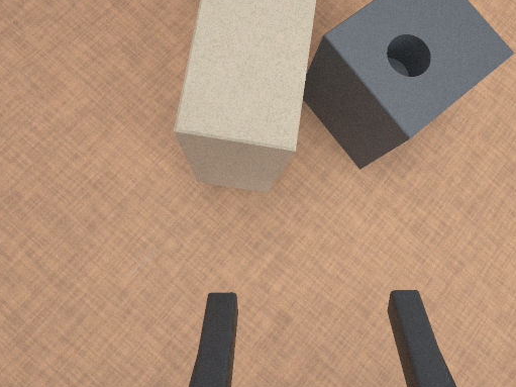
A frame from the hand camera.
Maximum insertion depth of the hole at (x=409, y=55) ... 2.3 cm
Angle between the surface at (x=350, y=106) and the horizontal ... 90°
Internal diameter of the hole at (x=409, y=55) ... 1.9 cm
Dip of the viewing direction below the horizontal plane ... 82°
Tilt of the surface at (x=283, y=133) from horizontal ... 0°
